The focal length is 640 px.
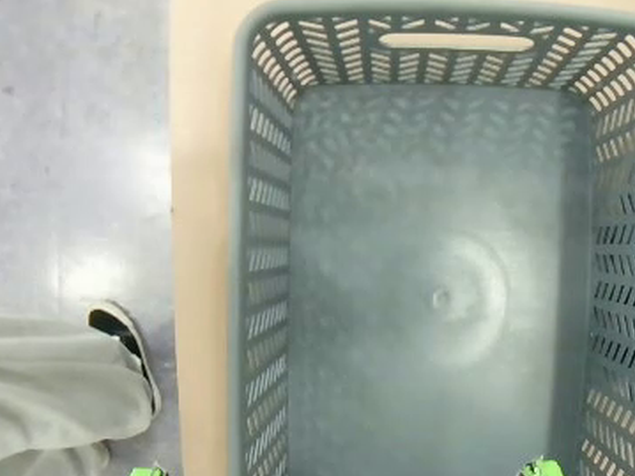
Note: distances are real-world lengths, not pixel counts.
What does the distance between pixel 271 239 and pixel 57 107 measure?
3.768ft

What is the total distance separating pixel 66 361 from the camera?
0.85 meters

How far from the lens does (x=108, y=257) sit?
1.31 m

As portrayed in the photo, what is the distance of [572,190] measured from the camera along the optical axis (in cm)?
39.8

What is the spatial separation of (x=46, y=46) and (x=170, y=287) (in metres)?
0.63

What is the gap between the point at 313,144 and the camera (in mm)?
415

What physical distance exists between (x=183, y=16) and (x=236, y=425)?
288 millimetres

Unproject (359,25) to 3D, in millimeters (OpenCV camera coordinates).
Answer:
(21, -108, 315)

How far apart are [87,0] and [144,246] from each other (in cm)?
58.3

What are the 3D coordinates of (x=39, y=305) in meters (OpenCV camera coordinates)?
(-0.618, 0.144, 1.332)

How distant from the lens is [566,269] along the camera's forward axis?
0.40 metres

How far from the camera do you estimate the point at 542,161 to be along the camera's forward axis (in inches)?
15.74

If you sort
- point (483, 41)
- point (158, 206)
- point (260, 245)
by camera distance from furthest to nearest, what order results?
point (158, 206) → point (483, 41) → point (260, 245)

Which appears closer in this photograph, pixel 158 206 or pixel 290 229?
pixel 290 229

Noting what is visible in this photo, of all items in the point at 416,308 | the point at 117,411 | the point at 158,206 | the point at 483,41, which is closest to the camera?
the point at 483,41

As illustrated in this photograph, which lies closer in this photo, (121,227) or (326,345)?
(326,345)

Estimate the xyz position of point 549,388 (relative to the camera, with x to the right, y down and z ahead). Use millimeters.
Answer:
(155, 99, 402)

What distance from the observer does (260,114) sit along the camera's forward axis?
0.34m

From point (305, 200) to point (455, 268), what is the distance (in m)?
0.11

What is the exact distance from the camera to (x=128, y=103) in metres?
1.31

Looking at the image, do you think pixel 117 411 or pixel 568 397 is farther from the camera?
pixel 117 411

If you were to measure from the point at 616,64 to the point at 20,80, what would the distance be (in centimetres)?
135.9

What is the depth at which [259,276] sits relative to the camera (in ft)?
1.12
